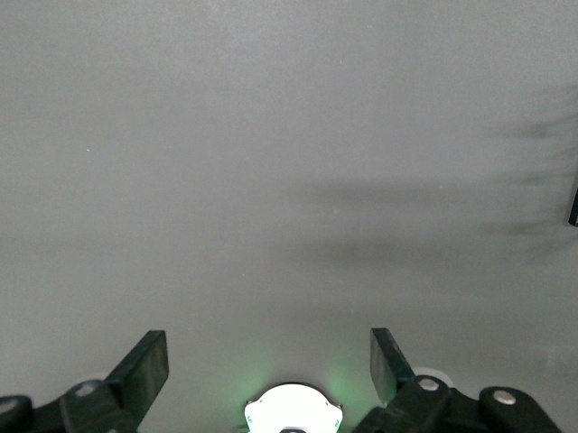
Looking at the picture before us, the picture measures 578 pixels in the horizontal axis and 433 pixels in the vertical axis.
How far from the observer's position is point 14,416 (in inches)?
3.68

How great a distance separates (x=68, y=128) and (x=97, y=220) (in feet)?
0.466

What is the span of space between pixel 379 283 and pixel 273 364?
9.81 inches

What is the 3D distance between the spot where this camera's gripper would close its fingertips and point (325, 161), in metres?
0.375

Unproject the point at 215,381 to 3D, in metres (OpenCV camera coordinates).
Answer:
(-0.144, 0.304, 0.657)

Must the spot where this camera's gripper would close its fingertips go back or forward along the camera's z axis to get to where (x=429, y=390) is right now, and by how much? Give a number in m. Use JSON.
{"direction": "back", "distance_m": 0.062}

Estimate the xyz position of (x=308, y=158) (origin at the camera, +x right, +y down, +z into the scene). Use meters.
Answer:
(0.024, -0.089, 0.503)

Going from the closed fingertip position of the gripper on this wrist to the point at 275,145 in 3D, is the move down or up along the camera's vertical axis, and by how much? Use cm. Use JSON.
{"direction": "up", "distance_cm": 16.8}

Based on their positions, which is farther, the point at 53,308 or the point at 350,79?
the point at 53,308

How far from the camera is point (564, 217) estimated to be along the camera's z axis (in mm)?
523

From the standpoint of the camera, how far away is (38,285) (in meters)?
0.592

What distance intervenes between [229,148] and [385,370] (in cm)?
42.5

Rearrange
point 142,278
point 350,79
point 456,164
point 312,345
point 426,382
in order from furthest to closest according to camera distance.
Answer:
point 312,345 > point 142,278 > point 456,164 > point 350,79 > point 426,382

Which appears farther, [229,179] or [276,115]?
[229,179]

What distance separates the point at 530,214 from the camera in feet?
1.715

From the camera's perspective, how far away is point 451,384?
2.095ft

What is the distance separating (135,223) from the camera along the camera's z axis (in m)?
0.547

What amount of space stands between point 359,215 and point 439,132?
161 millimetres

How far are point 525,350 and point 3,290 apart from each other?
2.993 feet

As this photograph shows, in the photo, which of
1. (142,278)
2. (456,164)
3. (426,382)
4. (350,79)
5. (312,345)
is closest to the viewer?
(426,382)

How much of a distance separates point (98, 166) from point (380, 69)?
1.393 ft

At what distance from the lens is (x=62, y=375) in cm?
66.3

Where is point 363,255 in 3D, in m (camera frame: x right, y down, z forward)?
(0.113, 0.056, 0.554)

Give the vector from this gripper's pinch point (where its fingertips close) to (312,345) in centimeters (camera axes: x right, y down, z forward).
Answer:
(4.6, 16.1, 45.6)

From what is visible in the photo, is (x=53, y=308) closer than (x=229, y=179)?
No

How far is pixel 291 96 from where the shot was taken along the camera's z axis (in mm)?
474

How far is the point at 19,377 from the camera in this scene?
26.24 inches
